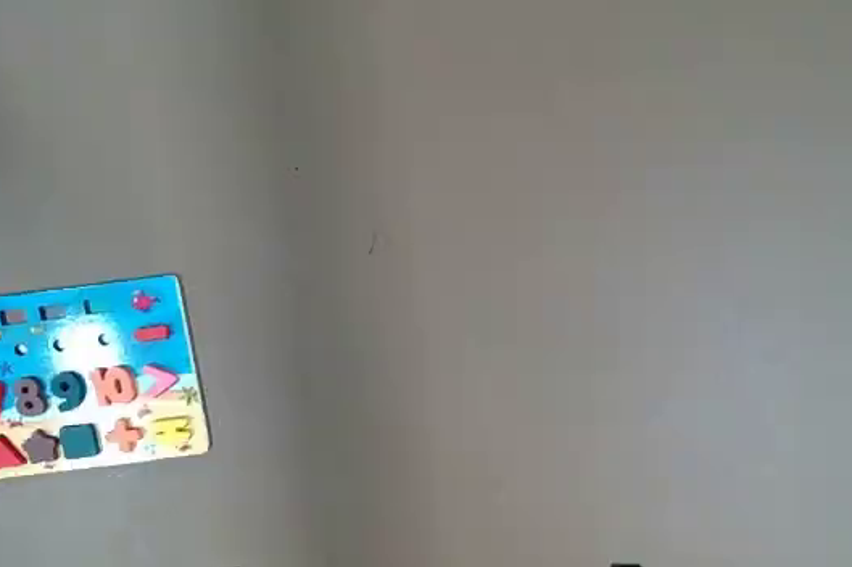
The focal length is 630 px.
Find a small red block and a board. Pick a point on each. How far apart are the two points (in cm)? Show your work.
Small red block: pixel (5, 456), depth ≈ 62.0 cm
Board: pixel (70, 379), depth ≈ 60.9 cm
Offset across the image ≈ 10.6 cm
Depth offset = 62.0 - 60.9 = 1.1 cm
Total distance = √(offset across the image² + depth offset²) = √(10.6² + 1.1²) = 10.7 cm
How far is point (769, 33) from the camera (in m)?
0.56
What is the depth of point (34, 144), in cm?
58.0
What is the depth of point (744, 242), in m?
0.59
